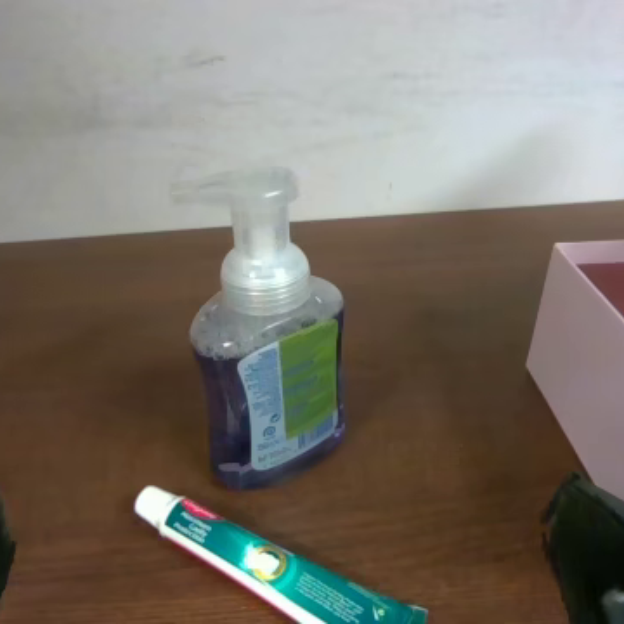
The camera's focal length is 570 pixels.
Is the toothpaste tube at <279, 579> located up or down from the soap pump bottle at <269, 323>, as seen in the picture? Down
Determine whether a 5.7 cm forward translation of the gripper moves the fingertips beyond the point level with the toothpaste tube at <279, 579>. Yes or no? No
